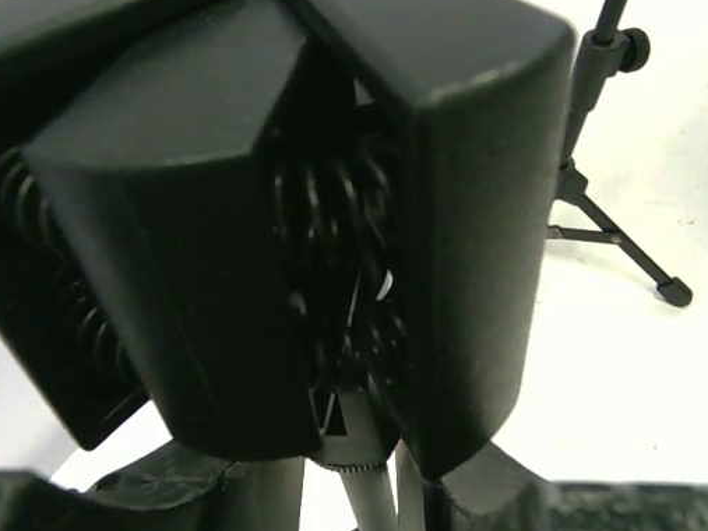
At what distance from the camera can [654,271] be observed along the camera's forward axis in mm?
395

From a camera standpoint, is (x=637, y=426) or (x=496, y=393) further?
(x=637, y=426)

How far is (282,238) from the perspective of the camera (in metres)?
0.053

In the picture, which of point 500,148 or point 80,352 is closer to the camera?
point 500,148

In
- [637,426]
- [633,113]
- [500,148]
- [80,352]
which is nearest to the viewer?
[500,148]

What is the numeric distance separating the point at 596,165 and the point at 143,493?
49.9 cm

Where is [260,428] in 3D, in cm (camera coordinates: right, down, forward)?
(-1.0, 1.7, 6.2)

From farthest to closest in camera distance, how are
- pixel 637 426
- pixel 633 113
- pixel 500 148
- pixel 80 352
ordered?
1. pixel 633 113
2. pixel 637 426
3. pixel 80 352
4. pixel 500 148

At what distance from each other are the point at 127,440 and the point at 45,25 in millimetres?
374

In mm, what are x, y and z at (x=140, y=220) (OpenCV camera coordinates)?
(-17, -4, 48)

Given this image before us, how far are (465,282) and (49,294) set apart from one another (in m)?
0.044

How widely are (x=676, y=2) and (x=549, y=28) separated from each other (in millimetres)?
727

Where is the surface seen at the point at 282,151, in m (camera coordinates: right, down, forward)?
(-0.006, -0.009, 0.050)

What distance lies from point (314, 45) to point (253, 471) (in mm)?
54

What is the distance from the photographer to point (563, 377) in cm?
37.5

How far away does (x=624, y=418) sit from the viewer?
1.154 ft

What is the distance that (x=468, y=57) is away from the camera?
4.7 centimetres

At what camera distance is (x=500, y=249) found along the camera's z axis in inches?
2.08

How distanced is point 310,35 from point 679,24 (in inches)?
27.02

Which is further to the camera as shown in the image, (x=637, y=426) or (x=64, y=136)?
(x=637, y=426)

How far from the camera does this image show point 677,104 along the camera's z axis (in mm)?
534

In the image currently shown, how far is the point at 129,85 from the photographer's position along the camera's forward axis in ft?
0.180

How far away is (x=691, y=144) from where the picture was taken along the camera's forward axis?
19.61 inches
